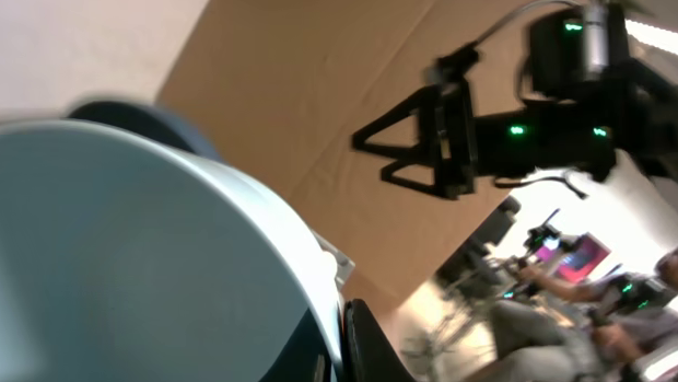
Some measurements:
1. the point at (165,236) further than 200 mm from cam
nope
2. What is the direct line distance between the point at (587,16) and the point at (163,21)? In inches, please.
28.1 in
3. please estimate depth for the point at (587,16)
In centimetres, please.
27.4 cm
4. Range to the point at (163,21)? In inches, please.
27.4 in
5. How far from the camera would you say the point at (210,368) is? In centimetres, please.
13.1 cm
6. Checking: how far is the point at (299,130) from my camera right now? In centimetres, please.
84.5 cm
